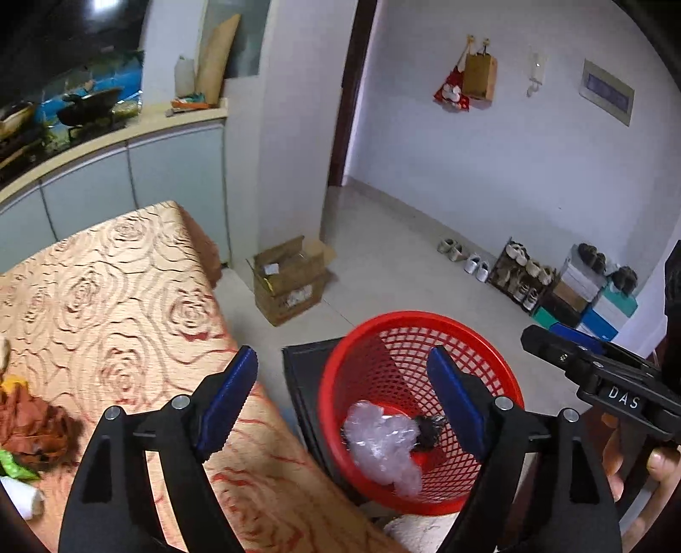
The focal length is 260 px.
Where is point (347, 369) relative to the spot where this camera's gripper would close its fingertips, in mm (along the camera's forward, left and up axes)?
(122, -8, -52)

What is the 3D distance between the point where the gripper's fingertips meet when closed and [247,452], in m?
0.102

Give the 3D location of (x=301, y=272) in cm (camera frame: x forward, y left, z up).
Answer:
(99.0, 14.6, 3.8)

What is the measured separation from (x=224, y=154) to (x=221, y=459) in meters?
1.033

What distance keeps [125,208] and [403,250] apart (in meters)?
1.514

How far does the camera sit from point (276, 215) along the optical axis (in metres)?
0.934

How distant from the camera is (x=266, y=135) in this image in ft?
2.285

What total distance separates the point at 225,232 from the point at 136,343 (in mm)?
1039

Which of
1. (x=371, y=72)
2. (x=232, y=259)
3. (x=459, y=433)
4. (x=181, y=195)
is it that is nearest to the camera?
(x=459, y=433)

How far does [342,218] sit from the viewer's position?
5.980ft

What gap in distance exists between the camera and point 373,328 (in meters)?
0.252

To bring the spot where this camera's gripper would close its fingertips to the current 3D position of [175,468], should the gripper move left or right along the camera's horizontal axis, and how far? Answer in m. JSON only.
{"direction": "left", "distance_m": 0.041}

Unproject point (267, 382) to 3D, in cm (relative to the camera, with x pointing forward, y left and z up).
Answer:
(86.5, 25.8, -35.6)

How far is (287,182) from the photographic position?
2.871ft

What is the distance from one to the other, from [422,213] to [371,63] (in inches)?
53.57

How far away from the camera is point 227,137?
0.812m

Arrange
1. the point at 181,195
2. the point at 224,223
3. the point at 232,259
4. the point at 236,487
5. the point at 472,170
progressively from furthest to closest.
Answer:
the point at 472,170 > the point at 232,259 > the point at 224,223 > the point at 181,195 > the point at 236,487

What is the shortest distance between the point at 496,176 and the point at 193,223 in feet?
5.691

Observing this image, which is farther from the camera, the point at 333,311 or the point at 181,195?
the point at 333,311

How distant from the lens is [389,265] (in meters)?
1.488

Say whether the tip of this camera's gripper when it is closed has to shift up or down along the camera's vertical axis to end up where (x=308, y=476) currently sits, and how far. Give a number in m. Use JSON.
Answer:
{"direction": "down", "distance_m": 0.092}

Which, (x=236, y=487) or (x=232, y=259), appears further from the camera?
(x=232, y=259)

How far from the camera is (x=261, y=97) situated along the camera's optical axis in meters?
0.604

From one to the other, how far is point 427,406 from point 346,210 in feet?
5.777

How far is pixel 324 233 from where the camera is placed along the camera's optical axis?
1.633 metres

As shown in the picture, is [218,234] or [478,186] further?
[478,186]

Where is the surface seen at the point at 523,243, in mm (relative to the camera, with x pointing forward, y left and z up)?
(1443, -1233, 267)
